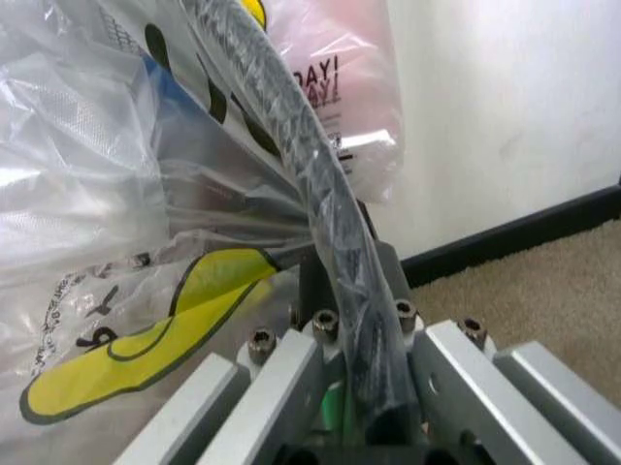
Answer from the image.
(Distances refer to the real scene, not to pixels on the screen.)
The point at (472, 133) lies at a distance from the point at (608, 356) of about two hundred sixty-nine millimetres.
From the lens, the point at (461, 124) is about four hundred one millimetres away.
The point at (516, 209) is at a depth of four hundred seventy-three millimetres.
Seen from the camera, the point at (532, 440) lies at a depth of fifty-six millimetres.
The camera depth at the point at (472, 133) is four hundred eight millimetres.
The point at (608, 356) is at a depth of three hundred eighty-nine millimetres.
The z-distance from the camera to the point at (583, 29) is three hundred sixty millimetres.
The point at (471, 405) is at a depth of sixty-eight millimetres.
